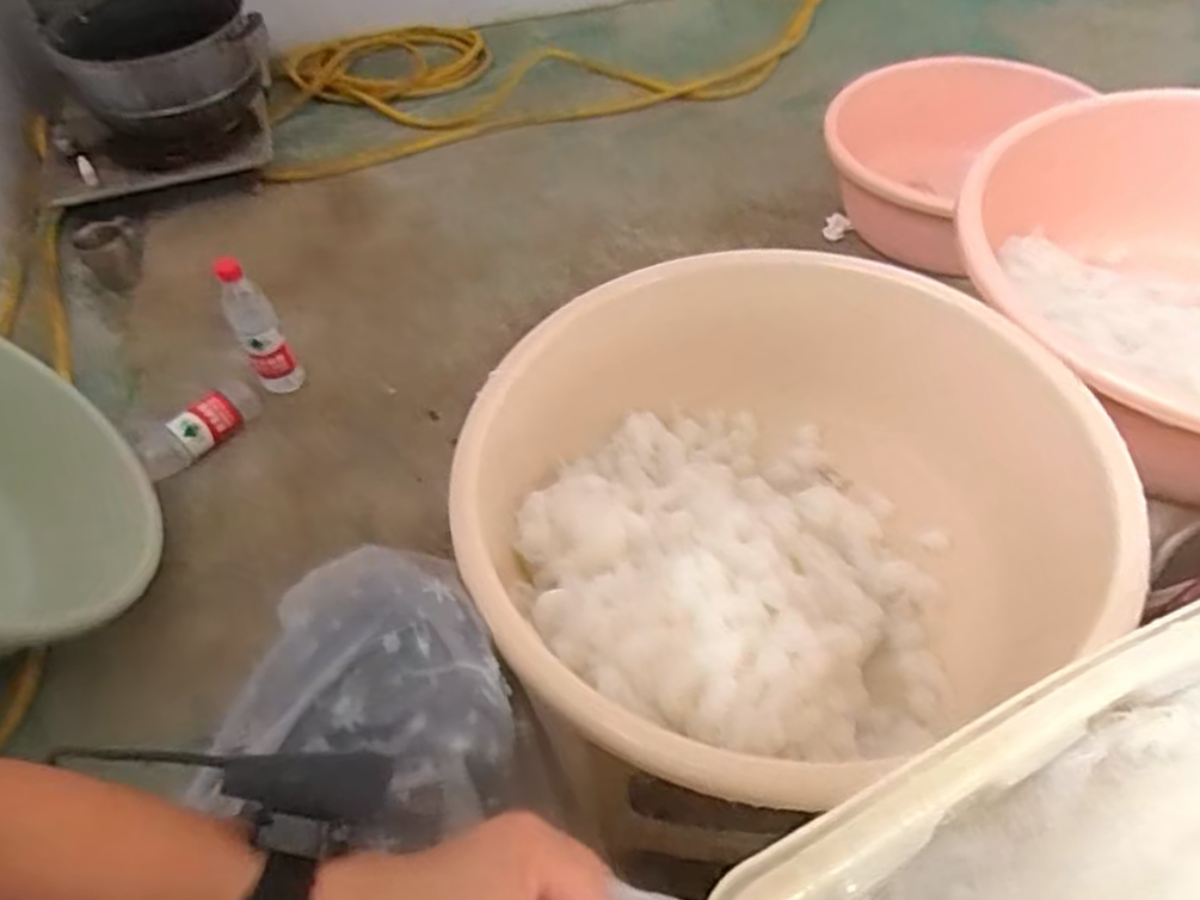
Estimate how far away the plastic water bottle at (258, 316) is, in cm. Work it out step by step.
Edges: (221, 256), (289, 393)
Physical size ≈ 21.6 cm
Size in pixels = √((289 − 221)² + (393 − 256)²) = 153 px
Focal length ≈ 870 px
Depth = focal length × physical size / size in pixels = 870 × 21.6 / 153 = 122.8 cm
